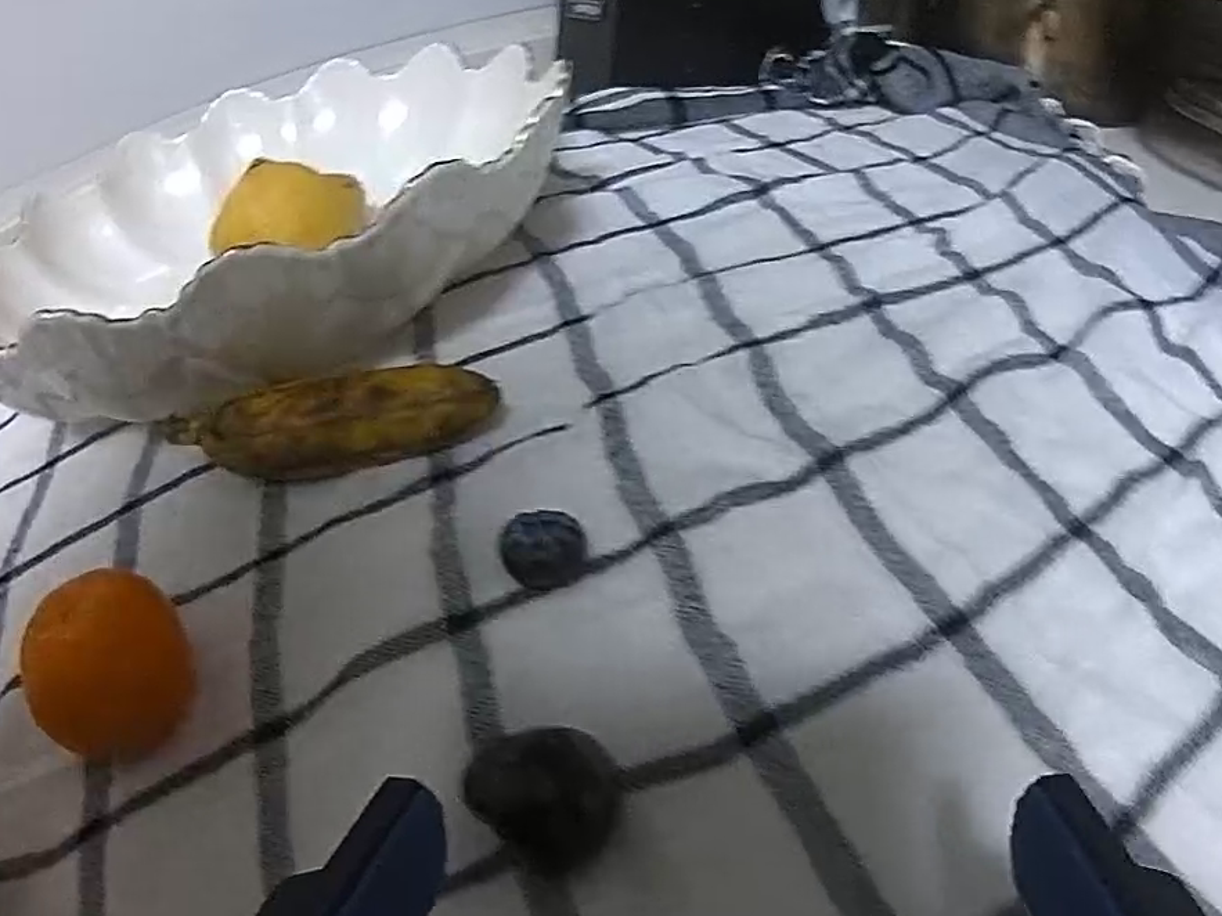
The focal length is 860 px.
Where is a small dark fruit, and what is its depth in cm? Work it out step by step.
Position in the image: (548, 789)
Endpoints: (495, 740), (605, 842)
Apparent span = sqrt((605 - 495)^2 + (842 - 740)^2) = 150 px
True span ≈ 2.7 cm
Depth = focal length * true span / apparent span = 860 * 2.7 / 150 = 15.5 cm
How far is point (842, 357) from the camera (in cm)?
26.5
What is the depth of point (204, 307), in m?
0.19
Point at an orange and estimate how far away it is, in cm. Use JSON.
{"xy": [110, 677], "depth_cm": 14.8}
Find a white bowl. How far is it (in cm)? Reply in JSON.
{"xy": [64, 352], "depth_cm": 18.6}
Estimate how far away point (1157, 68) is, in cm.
45.2
